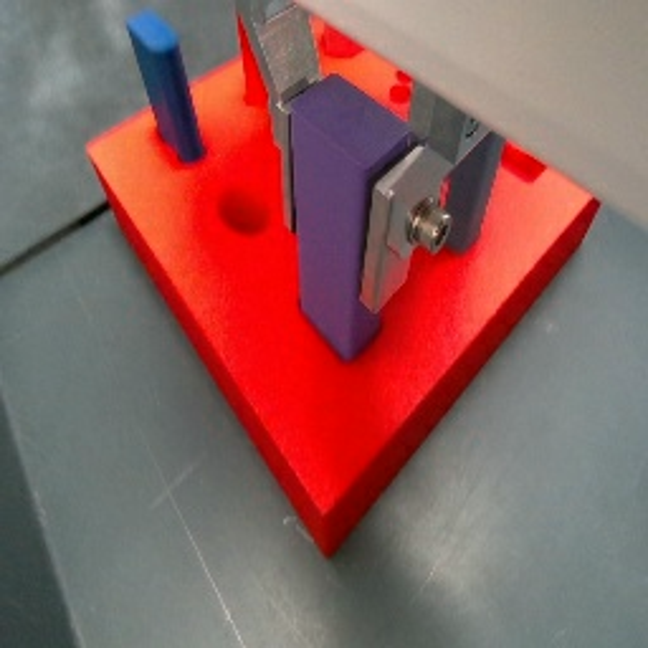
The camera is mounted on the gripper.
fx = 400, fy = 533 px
What's the distance from my viewpoint to point (302, 375) (inches)? 6.4
Which one is closer up, point (67, 213) or point (355, 603)? point (355, 603)
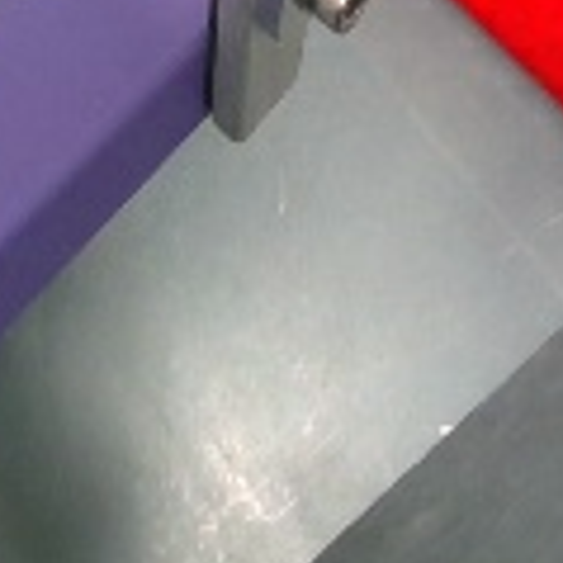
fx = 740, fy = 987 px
What's the distance from my viewpoint to point (272, 26) (inches)? 4.6
Which one is closer up, point (21, 172) or point (484, 428)? point (21, 172)
